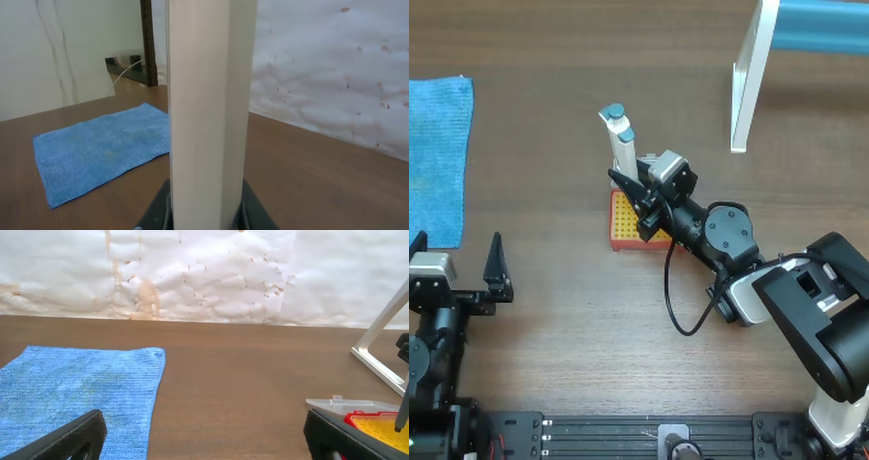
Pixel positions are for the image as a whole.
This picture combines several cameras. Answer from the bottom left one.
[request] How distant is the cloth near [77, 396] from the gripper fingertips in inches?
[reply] 12.1 inches.
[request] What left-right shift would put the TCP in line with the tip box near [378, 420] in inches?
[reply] 8.2 inches to the right.
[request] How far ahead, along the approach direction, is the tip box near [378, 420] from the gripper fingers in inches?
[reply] 5.0 inches.
